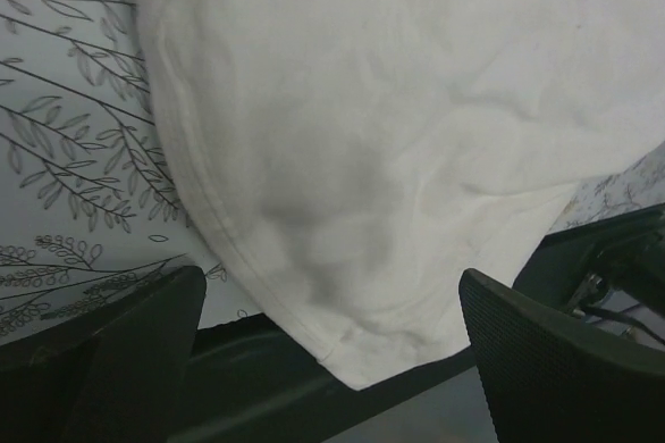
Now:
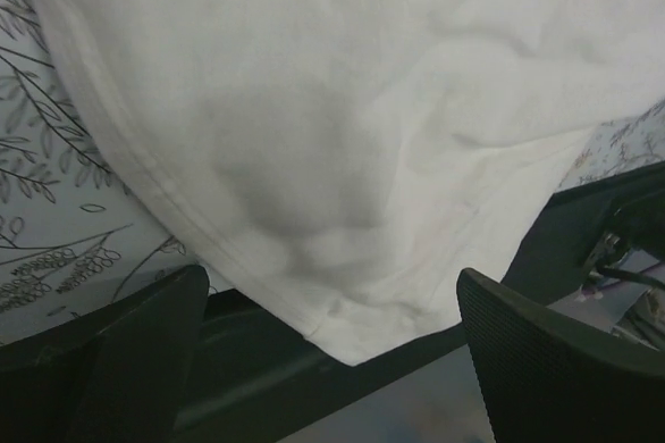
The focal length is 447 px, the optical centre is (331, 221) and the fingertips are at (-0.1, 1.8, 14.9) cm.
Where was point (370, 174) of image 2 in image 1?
[389, 216]
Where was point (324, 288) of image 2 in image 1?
[340, 316]
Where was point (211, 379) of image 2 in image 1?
[230, 397]
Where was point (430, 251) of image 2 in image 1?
[436, 286]
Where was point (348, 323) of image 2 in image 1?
[358, 349]
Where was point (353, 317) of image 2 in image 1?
[362, 344]
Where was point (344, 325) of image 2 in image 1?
[353, 351]
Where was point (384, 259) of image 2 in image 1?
[395, 291]
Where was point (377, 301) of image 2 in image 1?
[386, 330]
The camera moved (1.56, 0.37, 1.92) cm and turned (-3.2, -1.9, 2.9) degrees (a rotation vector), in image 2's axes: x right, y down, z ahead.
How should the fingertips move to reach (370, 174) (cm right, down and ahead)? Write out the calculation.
In image 1: (389, 216)
Lens distortion: small
Corrected for the turn = (389, 216) rotated by (3.2, 1.9, -2.9) degrees = (403, 188)
Parallax in x = 403 - 370 = 33 px
Pixels from centre = 403 - 331 = 72 px
Depth = (focal length × move right - pixels from centre × move ahead) / parallax = (447 × 1.56 - 72 × 1.92) / 33 = (697.32 - 138.24) / 33 = 559.08 / 33 = 16.9 cm
Right of the camera = (x - centre x) × depth / focal length = (370 - 331) × 16.9 / 447 = 1.5 cm
Down from the camera = (y - centre y) × depth / focal length = (174 - 221) × 16.9 / 447 = -1.8 cm
Offset = (right, down, depth) - fingertips = (1.5, -1.8, 16.9) - (-0.1, 1.8, 14.9) = (1.6, -3.6, 2.0) cm
Between the fingers? no
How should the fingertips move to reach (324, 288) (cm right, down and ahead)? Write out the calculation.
In image 1: (340, 316)
Lens distortion: small
Corrected for the turn = (340, 316) rotated by (3.2, 1.9, -2.9) degrees = (359, 289)
Parallax in x = 359 - 324 = 35 px
Pixels from centre = 359 - 331 = 28 px
Depth = (focal length × move right - pixels from centre × move ahead) / parallax = (447 × 1.56 - 28 × 1.92) / 35 = (697.32 - 53.76) / 35 = 643.56 / 35 = 18.4 cm
Right of the camera = (x - centre x) × depth / focal length = (324 - 331) × 18.4 / 447 = -0.3 cm
Down from the camera = (y - centre y) × depth / focal length = (288 - 221) × 18.4 / 447 = 2.8 cm
Offset = (right, down, depth) - fingertips = (-0.3, 2.8, 18.4) - (-0.1, 1.8, 14.9) = (-0.2, 1.0, 3.5) cm
Between the fingers? no
